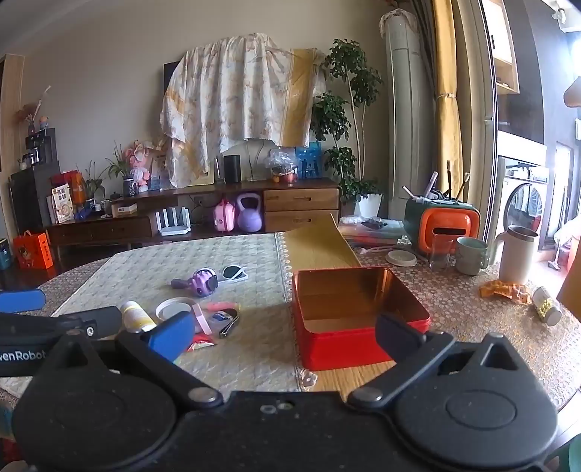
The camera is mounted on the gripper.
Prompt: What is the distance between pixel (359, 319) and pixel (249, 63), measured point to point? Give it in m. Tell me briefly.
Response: Around 1.94 metres, point to point.

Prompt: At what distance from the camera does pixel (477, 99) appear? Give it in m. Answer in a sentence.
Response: It's about 1.32 metres away.

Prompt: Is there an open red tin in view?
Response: yes

